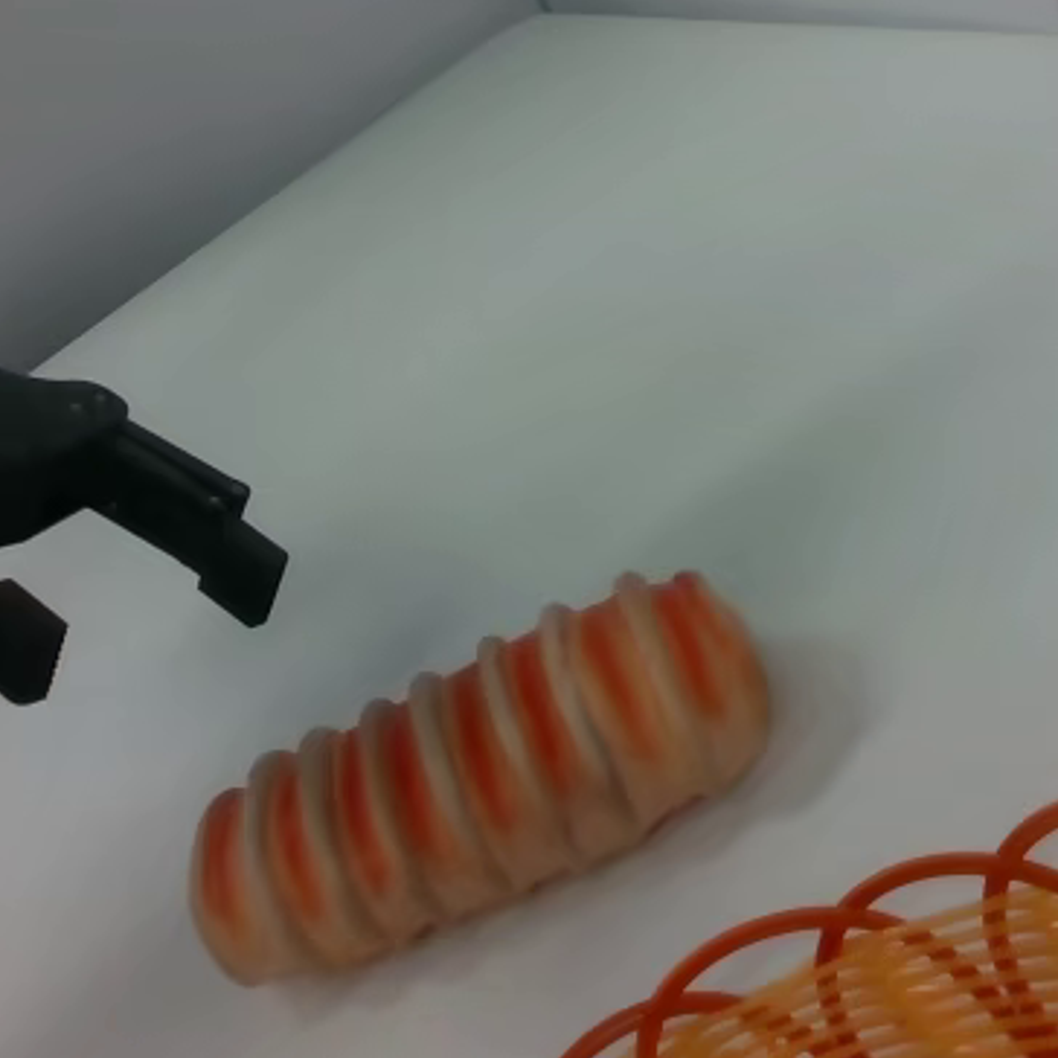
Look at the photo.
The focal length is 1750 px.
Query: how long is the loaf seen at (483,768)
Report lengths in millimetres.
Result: 145mm
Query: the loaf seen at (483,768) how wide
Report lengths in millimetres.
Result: 59mm
